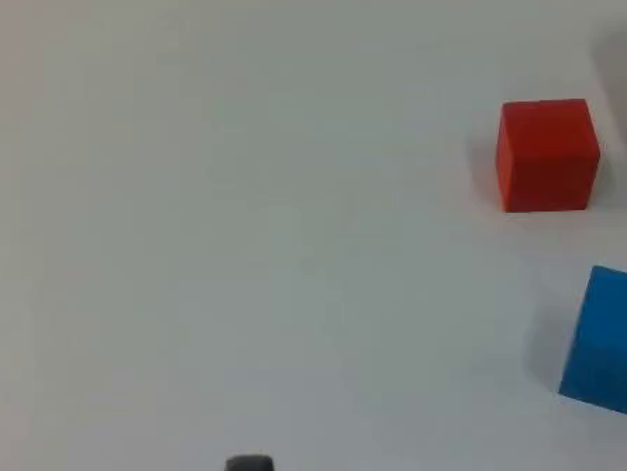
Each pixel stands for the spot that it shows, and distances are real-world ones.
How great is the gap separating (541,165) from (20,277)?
0.319 metres

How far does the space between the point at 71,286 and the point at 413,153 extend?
9.40 inches

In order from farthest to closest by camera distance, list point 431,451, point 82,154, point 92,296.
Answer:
point 82,154 > point 92,296 > point 431,451

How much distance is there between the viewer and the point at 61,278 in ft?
1.719

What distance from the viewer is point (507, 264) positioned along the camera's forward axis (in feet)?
1.678

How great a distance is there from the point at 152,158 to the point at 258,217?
0.318ft

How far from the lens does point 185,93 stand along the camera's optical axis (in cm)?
64.1

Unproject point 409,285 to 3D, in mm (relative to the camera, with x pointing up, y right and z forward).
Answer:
(-29, 56, 505)

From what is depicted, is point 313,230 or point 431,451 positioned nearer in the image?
point 431,451

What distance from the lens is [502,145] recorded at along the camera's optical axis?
54.0cm

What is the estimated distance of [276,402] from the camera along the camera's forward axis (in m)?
0.455

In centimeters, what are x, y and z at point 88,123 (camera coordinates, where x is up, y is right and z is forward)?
(8.0, -16.2, 62.4)

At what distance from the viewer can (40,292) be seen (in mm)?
517

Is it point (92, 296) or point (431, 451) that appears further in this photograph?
point (92, 296)

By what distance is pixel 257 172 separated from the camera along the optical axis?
0.578 m

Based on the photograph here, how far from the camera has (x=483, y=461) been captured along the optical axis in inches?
16.74

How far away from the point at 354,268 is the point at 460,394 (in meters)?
0.104

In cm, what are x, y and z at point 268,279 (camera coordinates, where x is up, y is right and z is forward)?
(-2.7, -2.7, 51.4)

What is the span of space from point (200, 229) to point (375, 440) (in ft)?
0.607

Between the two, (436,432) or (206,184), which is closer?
(436,432)

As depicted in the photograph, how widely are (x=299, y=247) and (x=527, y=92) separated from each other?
21.2cm

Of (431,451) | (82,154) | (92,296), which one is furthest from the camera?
(82,154)

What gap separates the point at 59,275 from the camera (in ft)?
1.722
